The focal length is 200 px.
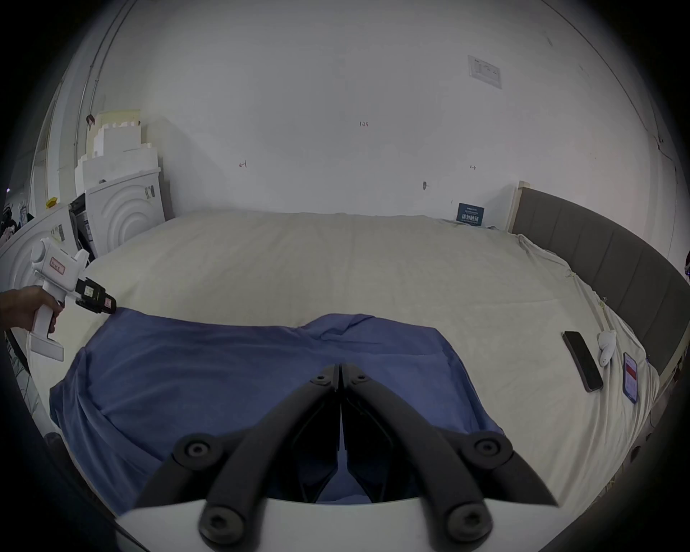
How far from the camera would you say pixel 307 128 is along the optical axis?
836 mm

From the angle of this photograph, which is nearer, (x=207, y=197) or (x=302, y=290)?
(x=302, y=290)

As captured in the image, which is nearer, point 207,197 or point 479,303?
point 479,303

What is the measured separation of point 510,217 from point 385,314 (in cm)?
119.1

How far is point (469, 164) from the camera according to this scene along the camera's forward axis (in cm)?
86.5

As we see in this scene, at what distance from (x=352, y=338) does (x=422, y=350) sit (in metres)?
0.10

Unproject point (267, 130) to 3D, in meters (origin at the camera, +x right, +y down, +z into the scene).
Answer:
(-0.405, -0.757, 0.837)

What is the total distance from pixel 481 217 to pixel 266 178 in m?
1.24

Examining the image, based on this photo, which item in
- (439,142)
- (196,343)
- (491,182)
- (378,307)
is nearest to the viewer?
(196,343)

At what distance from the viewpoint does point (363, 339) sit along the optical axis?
0.912 ft

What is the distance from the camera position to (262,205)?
1041 mm

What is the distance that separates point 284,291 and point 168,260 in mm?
415

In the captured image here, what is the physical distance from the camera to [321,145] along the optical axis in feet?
2.88

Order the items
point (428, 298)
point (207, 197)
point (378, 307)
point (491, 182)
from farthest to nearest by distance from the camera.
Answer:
1. point (207, 197)
2. point (491, 182)
3. point (428, 298)
4. point (378, 307)

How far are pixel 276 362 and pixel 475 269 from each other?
529mm

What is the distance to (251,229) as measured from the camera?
0.69 meters

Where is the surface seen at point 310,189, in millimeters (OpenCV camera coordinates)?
(-182, -454, 992)

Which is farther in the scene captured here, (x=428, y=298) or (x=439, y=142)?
(x=439, y=142)

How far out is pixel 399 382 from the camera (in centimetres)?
22.3

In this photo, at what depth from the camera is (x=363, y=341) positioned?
10.83 inches

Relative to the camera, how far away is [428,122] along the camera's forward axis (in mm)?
782

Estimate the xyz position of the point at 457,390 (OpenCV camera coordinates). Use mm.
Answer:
(142, 145, 209)

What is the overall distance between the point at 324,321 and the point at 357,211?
2.790 ft
